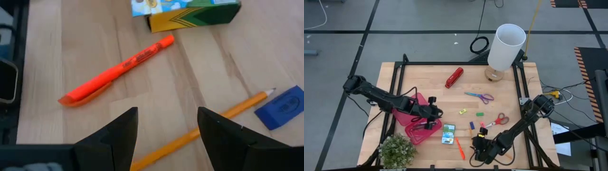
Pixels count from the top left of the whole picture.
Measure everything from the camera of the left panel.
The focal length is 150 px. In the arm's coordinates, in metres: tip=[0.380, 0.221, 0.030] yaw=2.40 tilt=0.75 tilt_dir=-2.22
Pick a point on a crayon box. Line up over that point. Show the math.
Crayon box: at (190, 11)
Going straight down, the gripper lands at: (166, 120)
Gap right in the picture ≈ 0.030 m
Gap up in the picture ≈ 0.113 m
Picture right, in the arm's axes = (cos(yaw), sin(yaw)) = (cos(2.40), sin(2.40)) = (-0.737, 0.675)
Picture up, in the arm's axes = (-sin(yaw), cos(yaw)) = (-0.675, -0.737)
Move = gap right × picture right + gap up × picture up = 0.030 × (-0.737, 0.675) + 0.113 × (-0.675, -0.737) = (-0.098, -0.063) m
Target = tip + move = (0.380, 0.221) + (-0.098, -0.063) = (0.282, 0.158) m
Distance to move = √((-0.098)² + (-0.063)²) = 0.117 m
Already lined up (within 0.02 m)? 0.117 ≥ 0.02, so no
